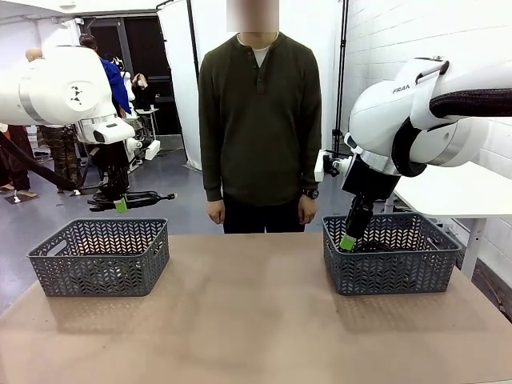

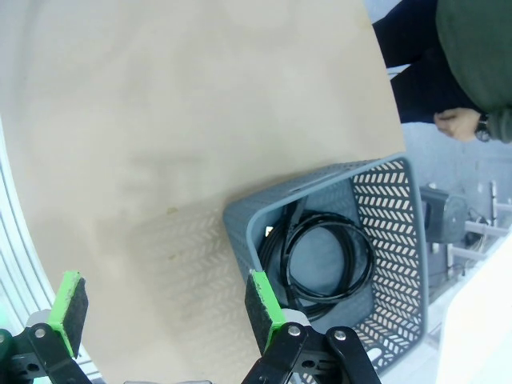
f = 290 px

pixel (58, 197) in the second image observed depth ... 0.296 meters
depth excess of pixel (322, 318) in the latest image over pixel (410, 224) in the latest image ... 0.091 meters
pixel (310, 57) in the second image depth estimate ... 0.390 meters
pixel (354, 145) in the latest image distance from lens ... 0.428 meters
